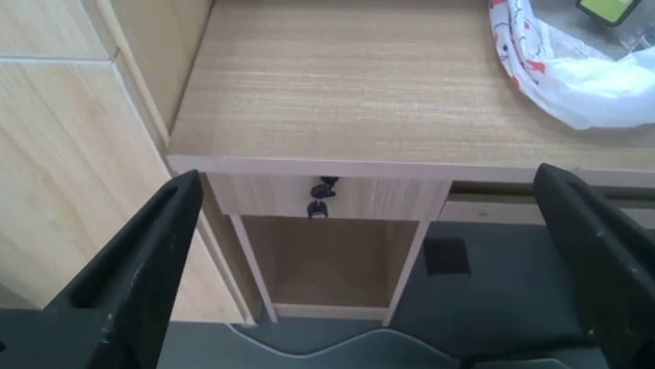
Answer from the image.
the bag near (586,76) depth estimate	0.44 meters
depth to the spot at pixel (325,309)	0.99 meters
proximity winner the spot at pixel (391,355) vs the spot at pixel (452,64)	the spot at pixel (452,64)
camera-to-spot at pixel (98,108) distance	0.41 meters
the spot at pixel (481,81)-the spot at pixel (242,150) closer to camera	the spot at pixel (242,150)
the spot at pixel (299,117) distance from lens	0.48 meters
